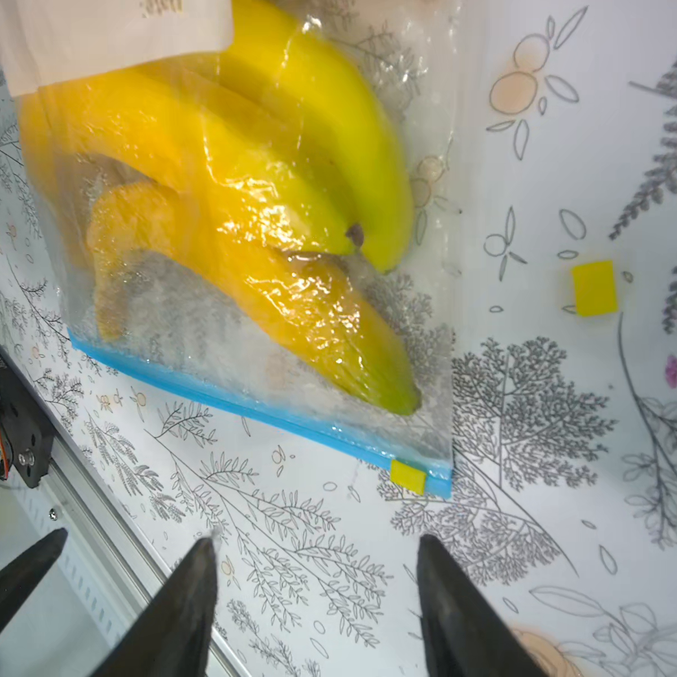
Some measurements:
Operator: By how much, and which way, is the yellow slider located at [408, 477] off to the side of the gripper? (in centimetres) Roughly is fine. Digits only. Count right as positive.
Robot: 4
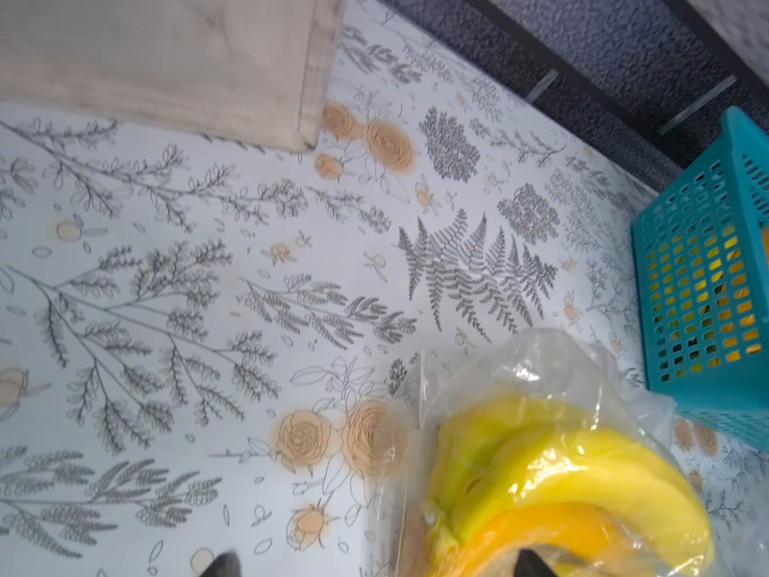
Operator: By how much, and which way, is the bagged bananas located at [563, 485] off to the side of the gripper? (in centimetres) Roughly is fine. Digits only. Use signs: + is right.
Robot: 8
